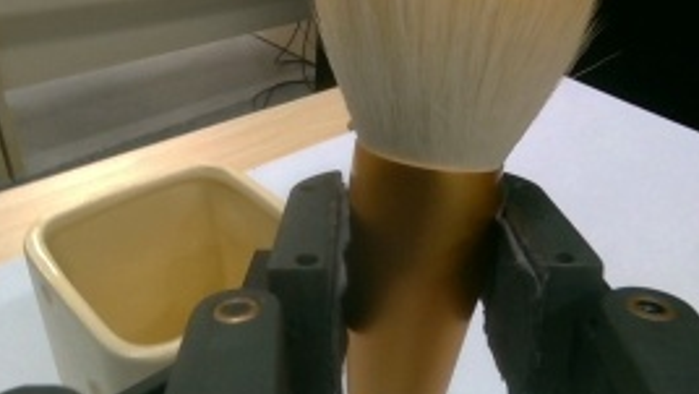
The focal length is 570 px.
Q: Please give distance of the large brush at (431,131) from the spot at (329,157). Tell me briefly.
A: Just about 37.1 centimetres.
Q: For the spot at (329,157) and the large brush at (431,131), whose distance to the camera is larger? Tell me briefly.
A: The more distant is the spot at (329,157).
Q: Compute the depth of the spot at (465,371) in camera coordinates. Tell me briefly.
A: Somewhere near 29.5 centimetres.
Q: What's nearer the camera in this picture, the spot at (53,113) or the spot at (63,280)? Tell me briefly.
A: The closer one is the spot at (63,280).
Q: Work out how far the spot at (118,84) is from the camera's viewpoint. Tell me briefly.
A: It's 187.3 centimetres away.
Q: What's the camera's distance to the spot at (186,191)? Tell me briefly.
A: About 23.0 centimetres from the camera.
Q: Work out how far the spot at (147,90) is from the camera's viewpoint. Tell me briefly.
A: 188.5 centimetres.
